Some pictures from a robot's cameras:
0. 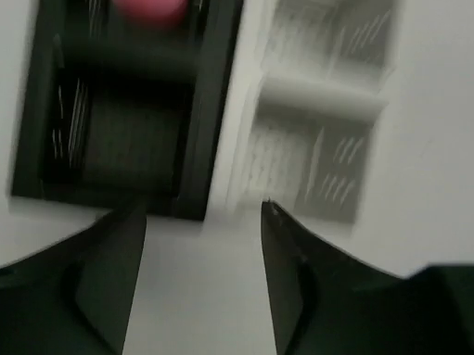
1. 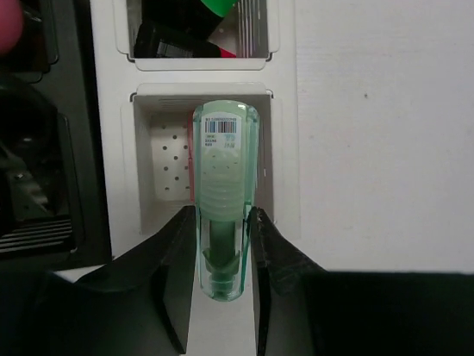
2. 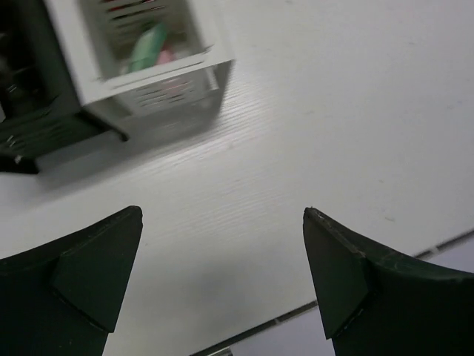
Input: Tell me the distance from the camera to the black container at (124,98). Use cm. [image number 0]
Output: 31.0
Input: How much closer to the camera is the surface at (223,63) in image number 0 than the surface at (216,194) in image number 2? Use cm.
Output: 12.1
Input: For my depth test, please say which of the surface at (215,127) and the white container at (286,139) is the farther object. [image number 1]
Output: white container at (286,139)
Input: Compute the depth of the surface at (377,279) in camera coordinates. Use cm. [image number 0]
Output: 7.3
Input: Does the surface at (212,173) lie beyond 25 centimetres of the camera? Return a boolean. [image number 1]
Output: False
